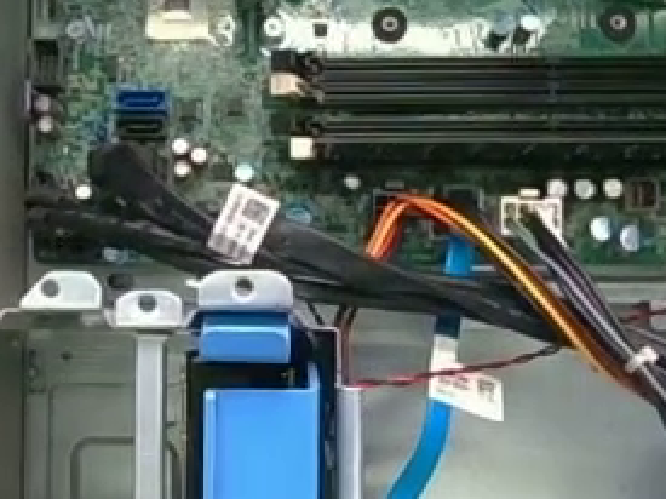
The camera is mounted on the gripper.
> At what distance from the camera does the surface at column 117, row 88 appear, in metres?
0.318 m
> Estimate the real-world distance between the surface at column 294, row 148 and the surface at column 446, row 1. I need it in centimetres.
7.7 cm
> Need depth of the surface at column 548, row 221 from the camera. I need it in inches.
11.6 in
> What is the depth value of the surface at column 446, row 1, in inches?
12.9 in
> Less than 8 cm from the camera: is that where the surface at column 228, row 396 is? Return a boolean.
false
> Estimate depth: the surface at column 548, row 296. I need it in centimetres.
26.7 cm
